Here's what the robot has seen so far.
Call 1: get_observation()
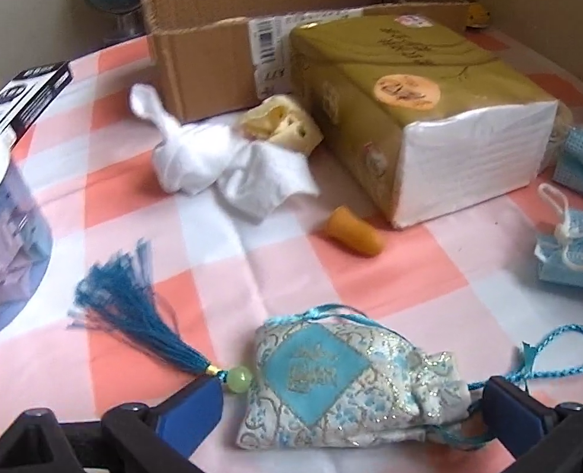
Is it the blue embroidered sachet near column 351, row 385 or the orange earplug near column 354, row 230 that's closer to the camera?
blue embroidered sachet
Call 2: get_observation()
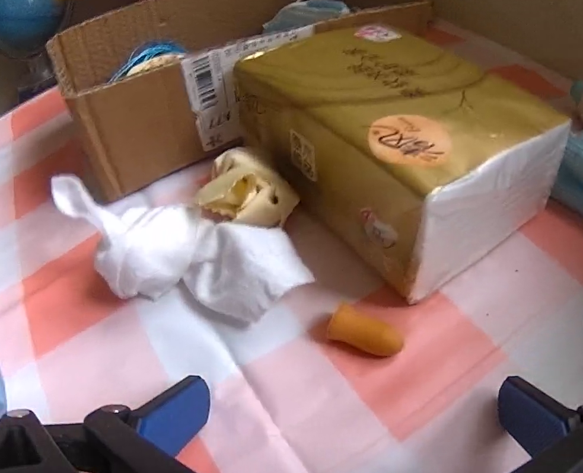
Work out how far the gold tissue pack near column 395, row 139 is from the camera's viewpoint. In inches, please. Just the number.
5.8
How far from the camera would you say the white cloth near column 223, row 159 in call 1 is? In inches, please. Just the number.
8.7
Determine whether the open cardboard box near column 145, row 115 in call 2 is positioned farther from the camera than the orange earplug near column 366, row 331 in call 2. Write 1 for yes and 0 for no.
1
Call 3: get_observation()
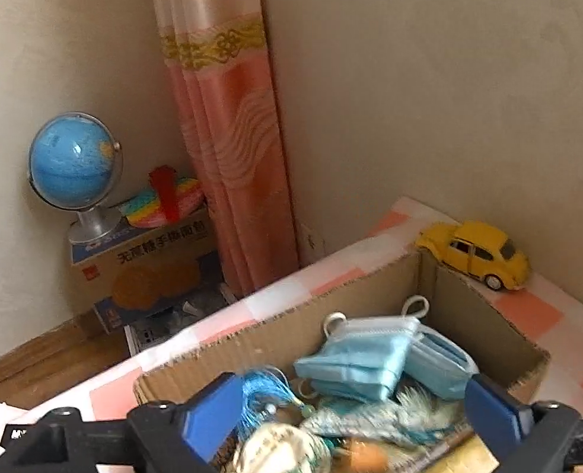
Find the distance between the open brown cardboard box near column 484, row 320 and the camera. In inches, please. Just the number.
10.8
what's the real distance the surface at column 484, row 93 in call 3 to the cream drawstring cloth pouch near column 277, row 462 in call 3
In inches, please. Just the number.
14.0
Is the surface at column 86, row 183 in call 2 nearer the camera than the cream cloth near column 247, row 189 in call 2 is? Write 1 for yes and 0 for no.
0
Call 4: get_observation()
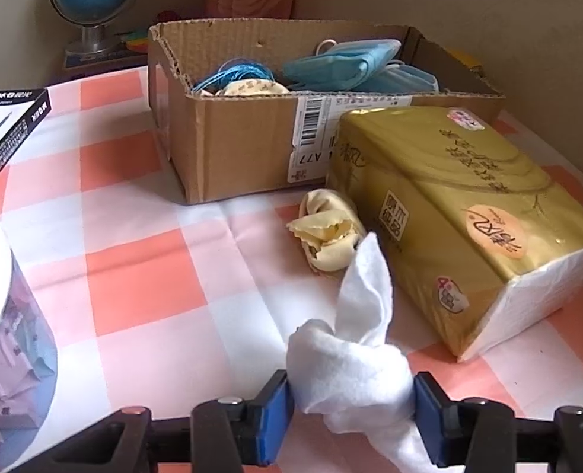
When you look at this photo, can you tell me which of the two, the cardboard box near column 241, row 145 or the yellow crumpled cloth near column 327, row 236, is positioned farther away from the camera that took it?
cardboard box
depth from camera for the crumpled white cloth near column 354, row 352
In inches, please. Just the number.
4.8
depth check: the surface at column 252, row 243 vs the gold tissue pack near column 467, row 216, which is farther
surface at column 252, row 243
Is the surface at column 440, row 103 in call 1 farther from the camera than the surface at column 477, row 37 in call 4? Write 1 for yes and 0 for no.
0
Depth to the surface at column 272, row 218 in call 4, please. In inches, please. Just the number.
9.9
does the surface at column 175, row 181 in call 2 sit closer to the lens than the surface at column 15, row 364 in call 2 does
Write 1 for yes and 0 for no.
0
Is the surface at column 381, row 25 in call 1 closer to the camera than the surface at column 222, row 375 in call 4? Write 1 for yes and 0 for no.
0
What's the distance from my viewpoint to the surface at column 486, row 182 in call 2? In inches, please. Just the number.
5.6
